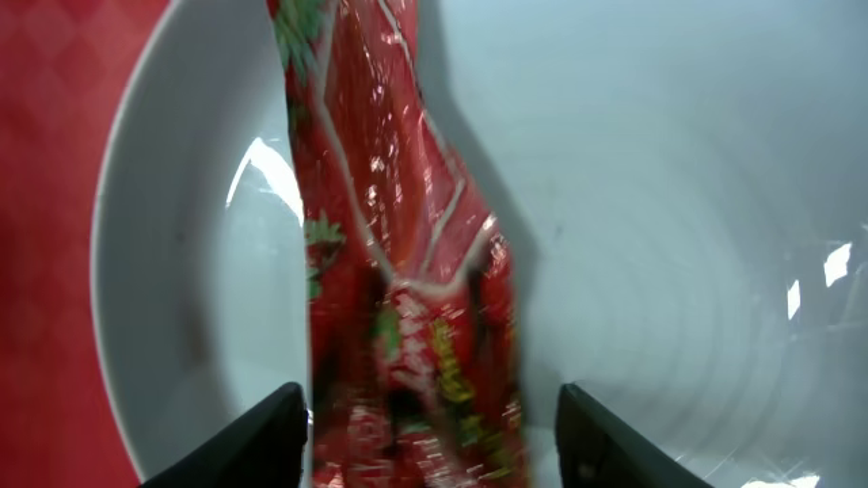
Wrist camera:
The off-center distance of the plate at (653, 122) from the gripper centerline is 4 cm to the right.
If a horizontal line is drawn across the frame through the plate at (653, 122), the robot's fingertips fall below it.
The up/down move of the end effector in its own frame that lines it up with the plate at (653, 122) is 6 cm up.
